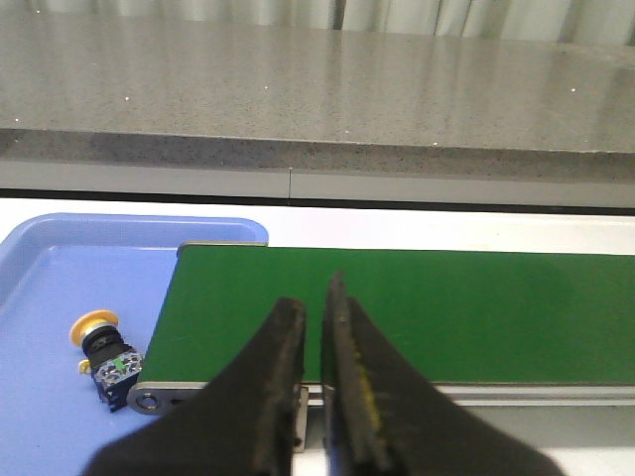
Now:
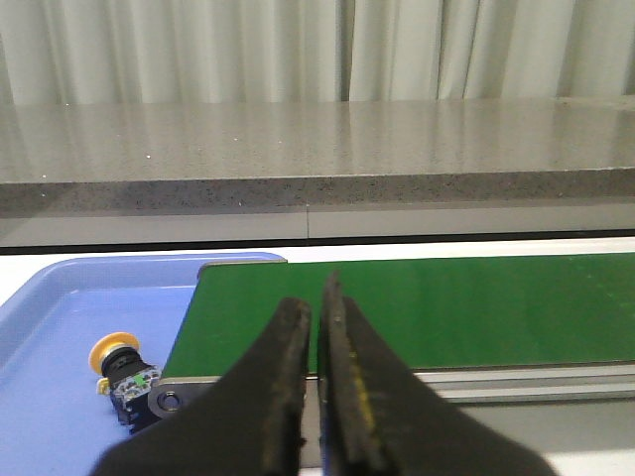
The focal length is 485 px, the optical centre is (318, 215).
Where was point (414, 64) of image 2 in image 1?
out of view
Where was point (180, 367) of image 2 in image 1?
[159, 367]
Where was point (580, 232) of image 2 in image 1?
[556, 208]
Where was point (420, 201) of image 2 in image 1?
[403, 171]
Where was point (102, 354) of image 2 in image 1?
[83, 331]
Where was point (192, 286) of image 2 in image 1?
[171, 253]
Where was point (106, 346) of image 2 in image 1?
[87, 323]
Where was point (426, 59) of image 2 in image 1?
out of view
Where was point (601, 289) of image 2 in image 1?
[562, 296]
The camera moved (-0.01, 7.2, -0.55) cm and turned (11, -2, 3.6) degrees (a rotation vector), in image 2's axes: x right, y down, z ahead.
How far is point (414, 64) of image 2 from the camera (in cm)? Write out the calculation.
In image 1: out of view, so can't triangulate
Depth by eye ≈ 112.9 cm
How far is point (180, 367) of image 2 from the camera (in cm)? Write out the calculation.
In image 1: (159, 367)
Lens distortion: small
With the camera's turn undone = (159, 367) rotated by (-11, 2, -3.6) degrees = (178, 485)
Disparity in y = 485 - 367 = 118 px
Pixels from centre = 485 - 215 = 270 px
Depth = (focal length · move down - pixels from centre · move ahead) / disparity = (485 · 7.2 - 270 · (-0.55)) / 118 = (3492 - (-148.5)) / 118 = 3640.5 / 118 = 30.9 cm
